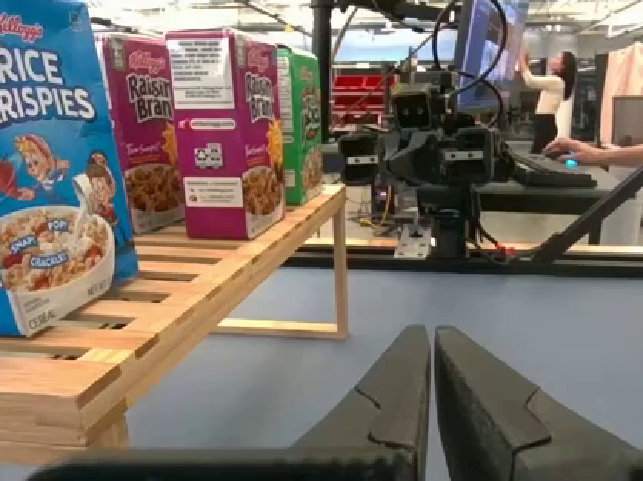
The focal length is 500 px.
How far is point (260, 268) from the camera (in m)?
0.287
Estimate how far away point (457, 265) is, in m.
0.763
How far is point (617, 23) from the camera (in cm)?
497.1
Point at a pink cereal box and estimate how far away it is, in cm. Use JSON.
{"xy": [133, 56], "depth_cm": 30.4}
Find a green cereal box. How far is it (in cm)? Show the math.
Pixel: (297, 62)
Edge pixels: (296, 50), (306, 200)
Apparent span = √((306 - 296)² + (200 - 50)²) = 150 px
Actual span ≈ 11.9 cm
Distance = focal length × actual span / apparent span = 500 × 11.9 / 150 = 39.7 cm
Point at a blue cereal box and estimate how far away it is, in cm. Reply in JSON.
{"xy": [9, 225], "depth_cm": 16.9}
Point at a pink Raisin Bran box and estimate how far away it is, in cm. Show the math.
Pixel: (222, 63)
Edge pixels: (220, 30), (234, 237)
Apparent span = √((234 - 220)² + (237 - 30)²) = 207 px
Actual span ≈ 11.7 cm
Distance = focal length × actual span / apparent span = 500 × 11.7 / 207 = 28.3 cm
